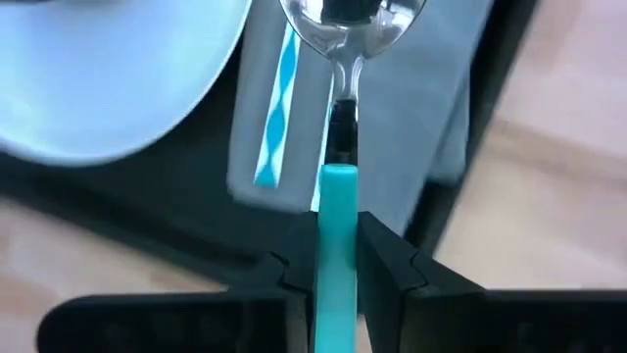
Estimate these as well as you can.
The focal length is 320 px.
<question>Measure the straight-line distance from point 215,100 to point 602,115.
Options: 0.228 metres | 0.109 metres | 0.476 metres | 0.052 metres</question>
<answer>0.228 metres</answer>
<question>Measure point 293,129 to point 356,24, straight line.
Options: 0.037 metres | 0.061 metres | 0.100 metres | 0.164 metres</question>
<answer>0.100 metres</answer>
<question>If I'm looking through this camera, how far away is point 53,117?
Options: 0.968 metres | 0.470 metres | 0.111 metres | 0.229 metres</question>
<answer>0.229 metres</answer>
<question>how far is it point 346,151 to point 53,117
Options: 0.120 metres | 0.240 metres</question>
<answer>0.240 metres</answer>
